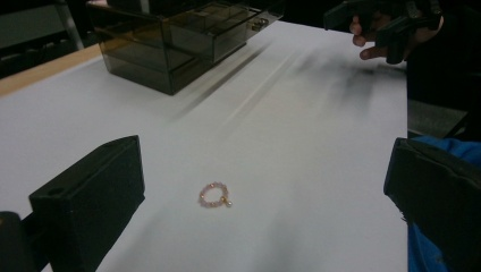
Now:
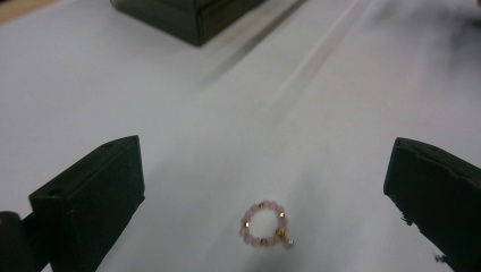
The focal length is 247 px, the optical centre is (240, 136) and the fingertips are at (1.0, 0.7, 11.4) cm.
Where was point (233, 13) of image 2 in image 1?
[196, 72]
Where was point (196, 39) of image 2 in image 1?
[169, 90]
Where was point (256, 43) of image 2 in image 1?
[213, 90]
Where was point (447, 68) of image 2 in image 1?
[342, 99]
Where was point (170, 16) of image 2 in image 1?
[151, 76]
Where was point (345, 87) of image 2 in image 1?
[273, 115]
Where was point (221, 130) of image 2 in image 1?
[187, 145]
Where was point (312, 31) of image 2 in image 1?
[253, 81]
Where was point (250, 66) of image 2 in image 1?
[208, 105]
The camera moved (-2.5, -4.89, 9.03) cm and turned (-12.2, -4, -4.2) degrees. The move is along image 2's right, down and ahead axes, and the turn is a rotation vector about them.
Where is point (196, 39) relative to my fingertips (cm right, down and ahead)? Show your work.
Match in image 1: (169, 90)
Lens distortion: small, but the parallax is too slight for a reliable depth
Depth by eye ~ 23.9 cm
Right of the camera = (x - centre x) * depth / focal length = (196 - 240) * 23.9 / 247 = -4.3 cm
Down from the camera = (y - centre y) * depth / focal length = (39 - 136) * 23.9 / 247 = -9.4 cm
Offset = (right, down, depth) - fingertips = (-4.3, -9.4, 23.9) - (1.0, 0.7, 11.4) = (-5.3, -10.1, 12.5) cm
Is that point where the fingertips would close? no
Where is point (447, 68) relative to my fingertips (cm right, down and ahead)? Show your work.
Match in image 1: (342, 99)
Lens distortion: small
Without the rotation = (342, 99) rotated by (12.2, 4, 4.2) degrees = (374, 49)
Disparity in x = 374 - 447 = -73 px
Pixels from centre = 374 - 240 = 134 px
Depth = (focal length * move right - pixels from centre * move ahead) / disparity = (247 * (-2.5) - 134 * 9.03) / (-73) = (-617.5 - 1210.02) / (-73) = -1827.52 / (-73) = 25.0 cm
Right of the camera ~ 21.2 cm
Down from the camera ~ -7.0 cm
Offset = (right, down, depth) - fingertips = (21.2, -7.0, 25.0) - (1.0, 0.7, 11.4) = (20.2, -7.7, 13.6) cm
Is that point where the fingertips would close? no
